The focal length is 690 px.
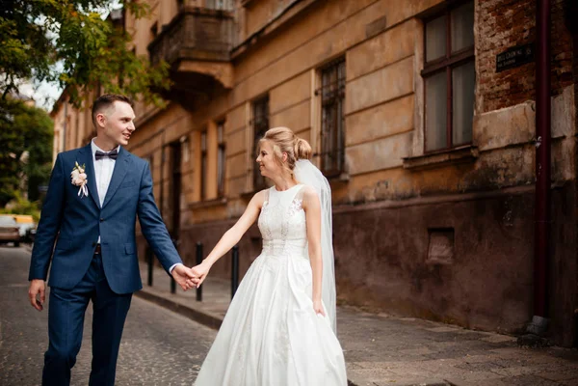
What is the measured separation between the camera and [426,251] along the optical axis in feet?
30.2

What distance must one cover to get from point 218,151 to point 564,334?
1219 centimetres

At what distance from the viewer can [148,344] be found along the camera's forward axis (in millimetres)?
7883

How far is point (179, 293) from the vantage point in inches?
514

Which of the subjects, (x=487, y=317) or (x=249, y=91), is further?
(x=249, y=91)

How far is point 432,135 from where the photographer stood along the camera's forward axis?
374 inches

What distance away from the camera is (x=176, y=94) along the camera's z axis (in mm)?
18766

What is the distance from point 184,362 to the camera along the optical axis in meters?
6.88

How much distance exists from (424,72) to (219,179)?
365 inches

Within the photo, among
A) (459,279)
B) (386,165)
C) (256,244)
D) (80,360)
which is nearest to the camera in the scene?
(80,360)

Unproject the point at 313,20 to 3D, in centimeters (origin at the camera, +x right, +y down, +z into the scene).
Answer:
(45, -317, 1273)

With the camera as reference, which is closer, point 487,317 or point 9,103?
point 487,317

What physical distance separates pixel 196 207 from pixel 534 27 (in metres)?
12.7

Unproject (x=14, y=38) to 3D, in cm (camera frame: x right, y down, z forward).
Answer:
(-420, -237, 1059)

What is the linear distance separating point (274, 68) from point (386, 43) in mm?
4370

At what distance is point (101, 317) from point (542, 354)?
444 cm

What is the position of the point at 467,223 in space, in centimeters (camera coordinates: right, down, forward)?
(218, 37, 843)

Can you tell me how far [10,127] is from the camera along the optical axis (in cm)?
2434

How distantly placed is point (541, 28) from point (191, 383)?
504 centimetres

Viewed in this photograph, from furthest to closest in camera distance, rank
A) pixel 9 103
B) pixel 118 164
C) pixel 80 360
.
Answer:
pixel 9 103, pixel 80 360, pixel 118 164

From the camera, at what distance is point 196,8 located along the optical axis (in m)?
16.2

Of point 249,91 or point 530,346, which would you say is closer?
point 530,346

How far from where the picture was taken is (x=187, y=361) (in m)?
6.93
